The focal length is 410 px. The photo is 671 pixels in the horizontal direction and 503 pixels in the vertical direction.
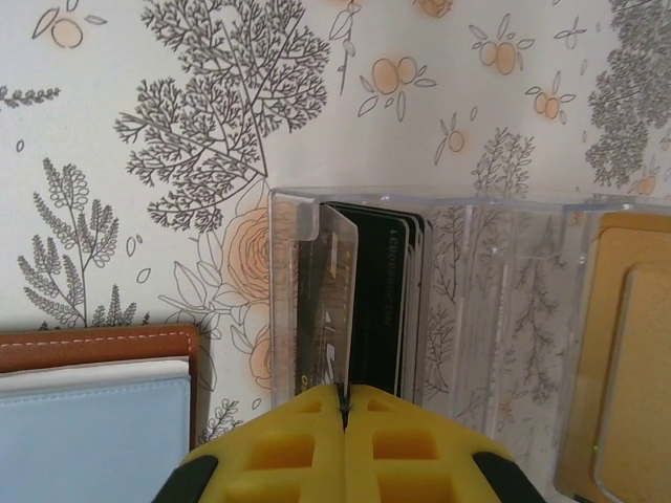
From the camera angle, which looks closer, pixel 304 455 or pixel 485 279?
pixel 304 455

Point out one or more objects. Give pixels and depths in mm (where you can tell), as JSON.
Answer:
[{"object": "clear plastic box", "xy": [482, 305]}, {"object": "credit card", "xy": [337, 299], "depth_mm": 128}, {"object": "tan card", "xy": [619, 345], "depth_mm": 114}]

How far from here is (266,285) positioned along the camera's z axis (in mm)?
151

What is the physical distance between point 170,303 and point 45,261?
0.124ft

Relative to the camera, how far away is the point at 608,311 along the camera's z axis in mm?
115

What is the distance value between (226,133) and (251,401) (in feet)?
0.328

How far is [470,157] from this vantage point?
0.178 meters

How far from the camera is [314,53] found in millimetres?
141

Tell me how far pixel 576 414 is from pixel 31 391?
0.532 ft

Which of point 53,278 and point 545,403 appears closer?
point 53,278

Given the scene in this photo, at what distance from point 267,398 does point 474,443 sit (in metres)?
0.111

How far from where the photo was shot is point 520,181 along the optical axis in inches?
7.63

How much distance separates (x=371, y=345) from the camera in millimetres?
118

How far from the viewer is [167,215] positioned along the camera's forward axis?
0.132 meters

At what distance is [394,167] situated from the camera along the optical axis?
164 mm

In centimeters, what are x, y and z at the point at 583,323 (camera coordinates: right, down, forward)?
(7.3, 2.2, 12.1)

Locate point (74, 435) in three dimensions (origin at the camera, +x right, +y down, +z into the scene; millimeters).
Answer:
(-80, 56, 123)

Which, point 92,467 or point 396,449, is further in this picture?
point 92,467
